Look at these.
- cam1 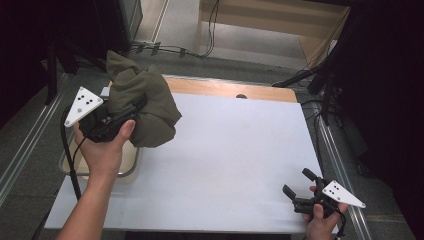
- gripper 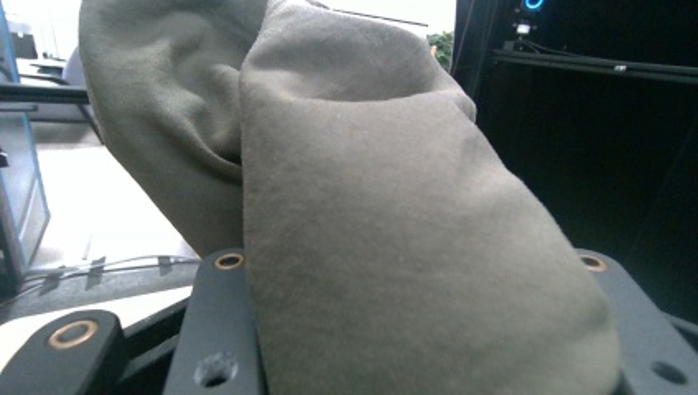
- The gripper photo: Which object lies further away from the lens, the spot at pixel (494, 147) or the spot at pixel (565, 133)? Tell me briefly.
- The more distant is the spot at pixel (494, 147).
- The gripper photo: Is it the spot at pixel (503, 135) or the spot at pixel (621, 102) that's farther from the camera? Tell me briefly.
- The spot at pixel (503, 135) is farther.
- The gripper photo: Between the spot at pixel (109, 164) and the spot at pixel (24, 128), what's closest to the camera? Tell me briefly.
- Pretty sure it's the spot at pixel (24, 128).
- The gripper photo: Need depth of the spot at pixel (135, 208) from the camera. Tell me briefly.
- About 2.03 m from the camera.
